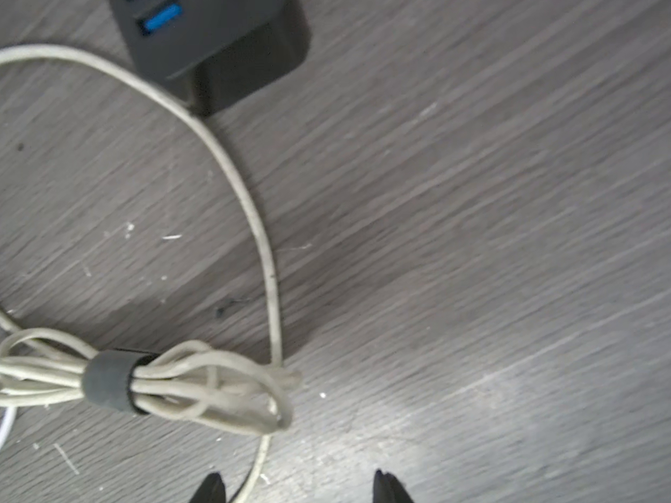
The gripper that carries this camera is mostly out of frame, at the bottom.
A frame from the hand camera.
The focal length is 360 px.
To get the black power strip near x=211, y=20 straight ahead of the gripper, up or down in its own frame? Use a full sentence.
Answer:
In the gripper frame, pointing straight at the black power strip near x=211, y=20 requires the gripper to move up.
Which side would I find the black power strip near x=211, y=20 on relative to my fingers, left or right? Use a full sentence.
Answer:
The black power strip near x=211, y=20 is positioned to the gripper's left.
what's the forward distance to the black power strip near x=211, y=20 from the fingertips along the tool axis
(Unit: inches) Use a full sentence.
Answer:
Along the gripper's pointing direction, the black power strip near x=211, y=20 lies ahead of the fingertips by 2.0 in.
